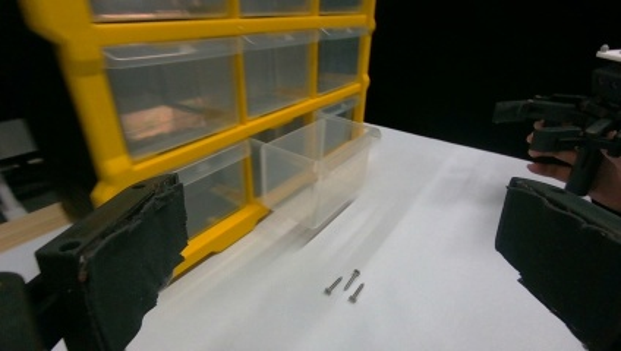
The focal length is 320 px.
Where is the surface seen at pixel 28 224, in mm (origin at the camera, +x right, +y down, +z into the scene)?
(-332, 57, 371)

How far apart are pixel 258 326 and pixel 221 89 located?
206mm

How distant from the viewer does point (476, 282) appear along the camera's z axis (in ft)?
1.000

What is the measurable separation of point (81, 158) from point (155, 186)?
0.197 m

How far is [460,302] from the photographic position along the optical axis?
284 mm

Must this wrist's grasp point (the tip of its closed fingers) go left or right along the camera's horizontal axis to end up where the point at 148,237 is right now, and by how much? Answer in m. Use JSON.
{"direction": "left", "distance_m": 0.047}

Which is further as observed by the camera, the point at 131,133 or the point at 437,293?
the point at 437,293

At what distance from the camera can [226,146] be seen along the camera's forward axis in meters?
0.303

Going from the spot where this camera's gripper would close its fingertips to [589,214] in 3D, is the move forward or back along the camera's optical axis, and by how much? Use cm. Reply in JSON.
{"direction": "back", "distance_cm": 4.1}

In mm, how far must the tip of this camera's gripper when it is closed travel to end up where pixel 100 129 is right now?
179

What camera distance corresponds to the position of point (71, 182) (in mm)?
268

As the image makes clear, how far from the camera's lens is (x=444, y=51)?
2.685 ft

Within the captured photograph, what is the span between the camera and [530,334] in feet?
0.851

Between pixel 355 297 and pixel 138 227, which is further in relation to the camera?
pixel 355 297

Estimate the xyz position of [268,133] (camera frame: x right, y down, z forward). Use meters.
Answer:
(-0.047, -0.047, 0.355)

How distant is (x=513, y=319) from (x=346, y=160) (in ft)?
0.656

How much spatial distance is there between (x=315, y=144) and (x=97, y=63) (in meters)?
0.255

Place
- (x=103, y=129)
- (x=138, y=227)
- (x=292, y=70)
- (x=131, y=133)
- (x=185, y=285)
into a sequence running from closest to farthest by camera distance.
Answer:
(x=138, y=227), (x=103, y=129), (x=131, y=133), (x=185, y=285), (x=292, y=70)

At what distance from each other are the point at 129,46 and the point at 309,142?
0.741ft

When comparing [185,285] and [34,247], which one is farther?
[34,247]

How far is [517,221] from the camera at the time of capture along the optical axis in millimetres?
85

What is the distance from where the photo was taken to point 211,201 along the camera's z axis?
1.032ft

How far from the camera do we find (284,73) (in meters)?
0.352

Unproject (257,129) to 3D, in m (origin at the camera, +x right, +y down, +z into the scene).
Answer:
(-0.056, -0.048, 0.330)

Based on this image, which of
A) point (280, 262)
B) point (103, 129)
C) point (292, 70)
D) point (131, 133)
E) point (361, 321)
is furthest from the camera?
point (292, 70)

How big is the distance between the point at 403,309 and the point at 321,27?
1.002ft

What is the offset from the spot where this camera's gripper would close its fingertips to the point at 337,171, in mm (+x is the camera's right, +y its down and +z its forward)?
(17, -6, 209)
